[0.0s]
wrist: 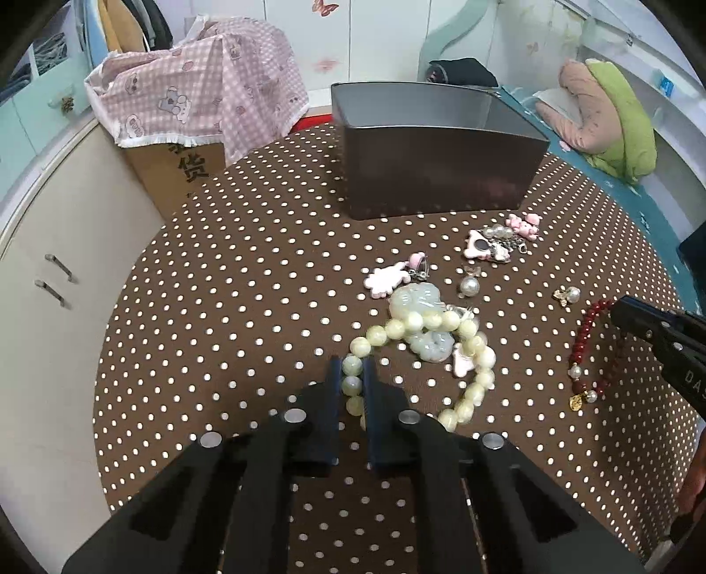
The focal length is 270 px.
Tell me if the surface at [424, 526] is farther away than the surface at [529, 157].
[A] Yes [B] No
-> B
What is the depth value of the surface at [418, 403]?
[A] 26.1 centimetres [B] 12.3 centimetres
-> B
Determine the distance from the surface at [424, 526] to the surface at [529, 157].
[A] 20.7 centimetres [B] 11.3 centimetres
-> A
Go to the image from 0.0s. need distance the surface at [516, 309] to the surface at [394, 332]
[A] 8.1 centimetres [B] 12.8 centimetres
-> A
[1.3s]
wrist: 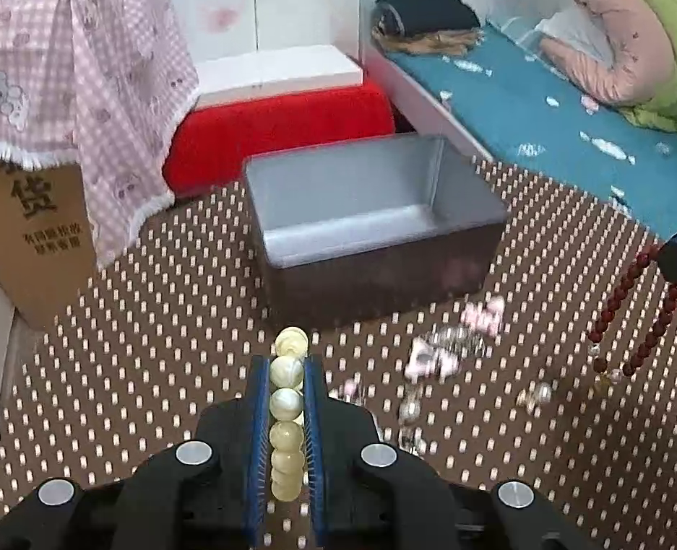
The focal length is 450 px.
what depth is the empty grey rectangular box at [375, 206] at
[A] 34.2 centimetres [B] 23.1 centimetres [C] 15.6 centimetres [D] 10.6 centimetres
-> A
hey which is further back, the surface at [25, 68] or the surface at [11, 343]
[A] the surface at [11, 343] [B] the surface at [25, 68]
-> A
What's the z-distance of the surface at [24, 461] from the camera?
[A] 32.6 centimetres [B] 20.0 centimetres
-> B
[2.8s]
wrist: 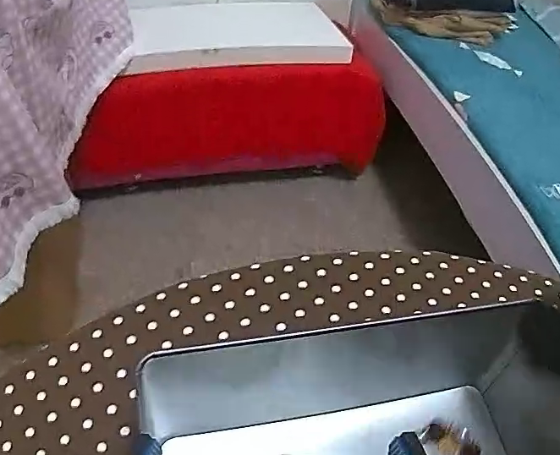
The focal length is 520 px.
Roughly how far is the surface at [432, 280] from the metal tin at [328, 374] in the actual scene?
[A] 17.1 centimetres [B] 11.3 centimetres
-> B
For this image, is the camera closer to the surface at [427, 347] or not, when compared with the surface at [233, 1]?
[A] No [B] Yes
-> B
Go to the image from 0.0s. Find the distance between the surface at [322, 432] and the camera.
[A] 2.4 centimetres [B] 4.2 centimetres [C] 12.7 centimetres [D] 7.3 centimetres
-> D
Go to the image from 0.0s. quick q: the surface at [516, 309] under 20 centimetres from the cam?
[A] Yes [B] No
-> A
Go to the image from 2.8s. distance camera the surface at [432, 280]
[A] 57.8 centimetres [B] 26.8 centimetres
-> B
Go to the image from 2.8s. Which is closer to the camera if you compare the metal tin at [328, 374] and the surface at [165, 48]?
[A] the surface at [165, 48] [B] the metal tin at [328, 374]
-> B
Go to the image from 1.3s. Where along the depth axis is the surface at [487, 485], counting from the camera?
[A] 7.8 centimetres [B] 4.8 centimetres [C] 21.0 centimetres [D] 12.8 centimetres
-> C
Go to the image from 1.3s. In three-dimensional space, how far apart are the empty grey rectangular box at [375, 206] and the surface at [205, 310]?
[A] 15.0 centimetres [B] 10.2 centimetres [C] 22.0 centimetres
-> A
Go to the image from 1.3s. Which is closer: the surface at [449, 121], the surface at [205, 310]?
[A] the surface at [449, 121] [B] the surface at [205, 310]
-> B
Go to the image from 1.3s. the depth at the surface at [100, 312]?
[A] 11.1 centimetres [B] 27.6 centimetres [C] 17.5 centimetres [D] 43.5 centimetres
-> B
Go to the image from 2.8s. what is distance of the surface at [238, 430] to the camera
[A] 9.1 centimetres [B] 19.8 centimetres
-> B
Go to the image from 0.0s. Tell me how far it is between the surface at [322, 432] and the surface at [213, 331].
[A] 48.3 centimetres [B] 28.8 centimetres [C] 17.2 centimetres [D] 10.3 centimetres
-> D
